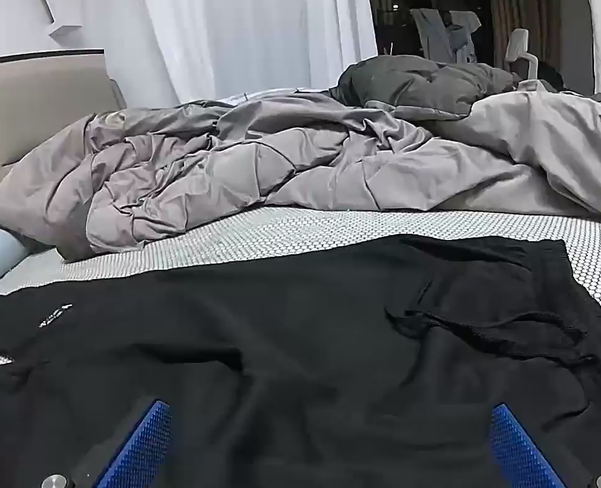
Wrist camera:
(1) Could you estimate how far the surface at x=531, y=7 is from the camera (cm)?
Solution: 269.4
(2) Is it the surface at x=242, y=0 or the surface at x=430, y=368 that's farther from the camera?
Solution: surface at x=242, y=0
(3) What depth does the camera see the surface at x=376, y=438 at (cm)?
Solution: 20.1
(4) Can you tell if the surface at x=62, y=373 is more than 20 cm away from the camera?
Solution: Yep.
